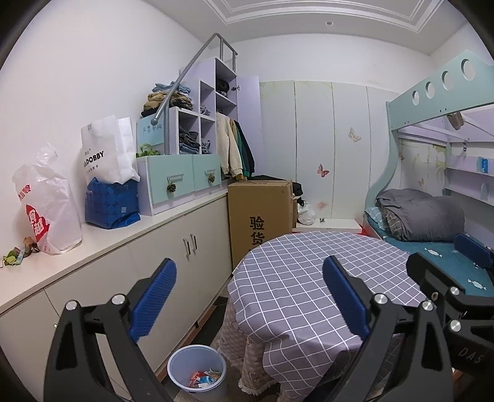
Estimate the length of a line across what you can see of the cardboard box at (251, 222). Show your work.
True size ≈ 46.8 cm
Edge pixels: (229, 224), (292, 220)
Apparent size = √((292 - 229)² + (224 - 220)²) = 63 px
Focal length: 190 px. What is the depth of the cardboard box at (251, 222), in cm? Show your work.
Distance from the camera = focal length × true size / apparent size = 190 × 46.8 / 63 = 141.1 cm
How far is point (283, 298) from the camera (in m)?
0.387
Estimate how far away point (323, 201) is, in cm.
187.6
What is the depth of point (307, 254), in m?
0.582
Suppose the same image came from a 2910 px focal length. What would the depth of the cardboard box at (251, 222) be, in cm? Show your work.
Distance from the camera = focal length × true size / apparent size = 2910 × 46.8 / 63 = 2161.7 cm
